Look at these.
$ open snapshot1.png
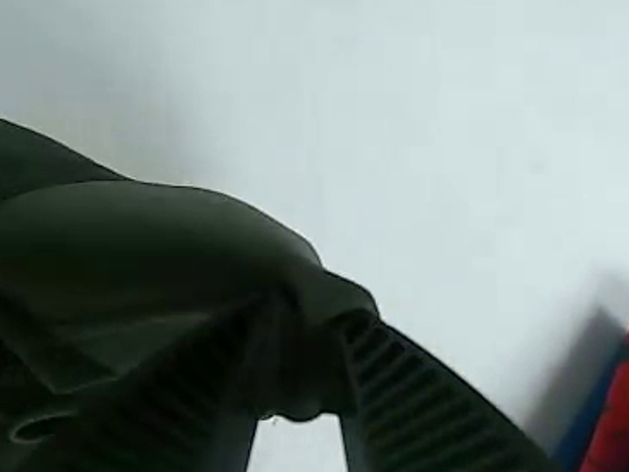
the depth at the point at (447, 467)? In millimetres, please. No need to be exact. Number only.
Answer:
94
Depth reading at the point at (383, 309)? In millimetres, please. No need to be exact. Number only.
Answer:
299
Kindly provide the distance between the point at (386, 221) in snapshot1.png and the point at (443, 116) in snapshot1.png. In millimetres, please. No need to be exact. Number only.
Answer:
50
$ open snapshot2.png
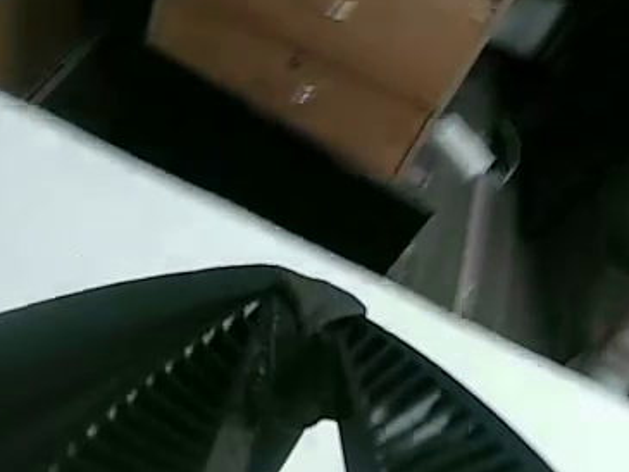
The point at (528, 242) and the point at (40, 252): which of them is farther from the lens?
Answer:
point at (528, 242)
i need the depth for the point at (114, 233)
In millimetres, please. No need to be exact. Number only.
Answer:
520
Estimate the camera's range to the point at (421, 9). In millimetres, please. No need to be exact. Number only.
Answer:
1302
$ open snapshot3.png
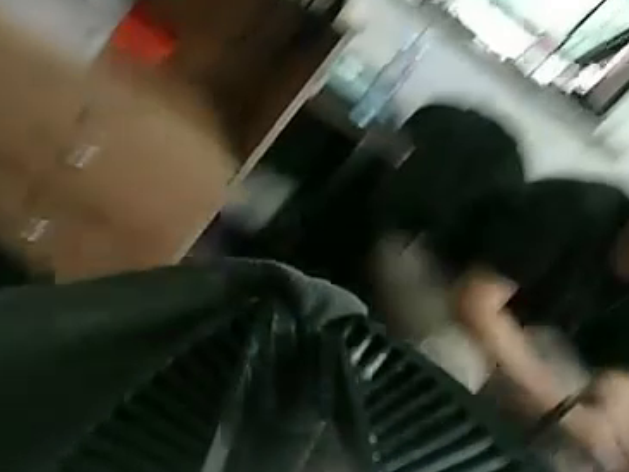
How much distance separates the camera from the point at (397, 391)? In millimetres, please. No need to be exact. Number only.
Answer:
109
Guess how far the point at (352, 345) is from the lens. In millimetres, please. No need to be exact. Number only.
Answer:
120
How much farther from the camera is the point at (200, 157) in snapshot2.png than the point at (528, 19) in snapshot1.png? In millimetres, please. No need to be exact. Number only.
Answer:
979
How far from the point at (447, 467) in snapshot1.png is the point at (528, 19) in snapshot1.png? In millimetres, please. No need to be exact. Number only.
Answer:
268
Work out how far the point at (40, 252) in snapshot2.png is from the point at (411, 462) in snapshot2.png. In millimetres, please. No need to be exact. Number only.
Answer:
438
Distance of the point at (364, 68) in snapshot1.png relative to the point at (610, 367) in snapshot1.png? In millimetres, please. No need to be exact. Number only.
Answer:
153
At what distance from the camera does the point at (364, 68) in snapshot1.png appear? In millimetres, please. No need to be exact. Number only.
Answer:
312
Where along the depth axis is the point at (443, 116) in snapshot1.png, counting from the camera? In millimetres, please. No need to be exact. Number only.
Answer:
312
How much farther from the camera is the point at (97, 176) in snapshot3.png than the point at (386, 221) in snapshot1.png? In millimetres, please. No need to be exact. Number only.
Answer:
1125
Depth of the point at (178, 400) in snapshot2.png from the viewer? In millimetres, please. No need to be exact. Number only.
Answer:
105
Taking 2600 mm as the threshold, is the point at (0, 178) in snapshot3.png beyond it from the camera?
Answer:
no
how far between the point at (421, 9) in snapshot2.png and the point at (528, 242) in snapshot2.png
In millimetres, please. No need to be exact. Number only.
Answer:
700
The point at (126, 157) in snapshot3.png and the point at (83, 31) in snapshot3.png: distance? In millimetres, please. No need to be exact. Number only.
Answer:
325
